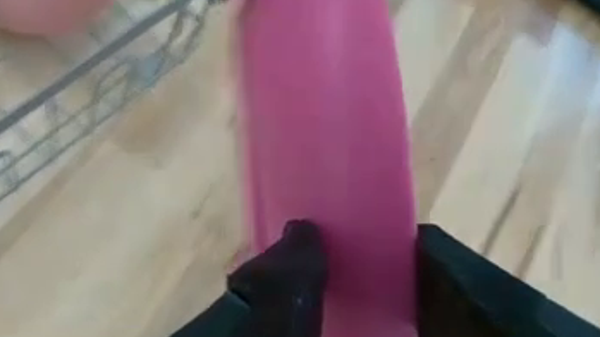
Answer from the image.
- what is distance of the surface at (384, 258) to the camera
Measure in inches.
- 3.9 in
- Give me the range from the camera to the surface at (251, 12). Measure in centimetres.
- 13.1 cm
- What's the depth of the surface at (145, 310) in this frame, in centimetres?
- 33.9 cm
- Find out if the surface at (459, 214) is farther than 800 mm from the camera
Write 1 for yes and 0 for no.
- 0
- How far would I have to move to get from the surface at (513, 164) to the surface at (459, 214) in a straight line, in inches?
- 2.9 in
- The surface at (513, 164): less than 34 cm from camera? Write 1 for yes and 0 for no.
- 0
